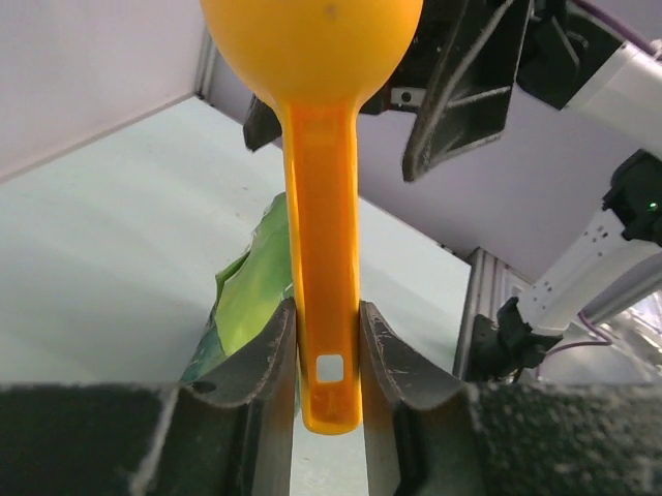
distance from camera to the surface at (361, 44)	0.105 m
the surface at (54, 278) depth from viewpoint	0.492 m
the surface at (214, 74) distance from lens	0.886 m
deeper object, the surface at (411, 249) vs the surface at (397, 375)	The surface at (411, 249)
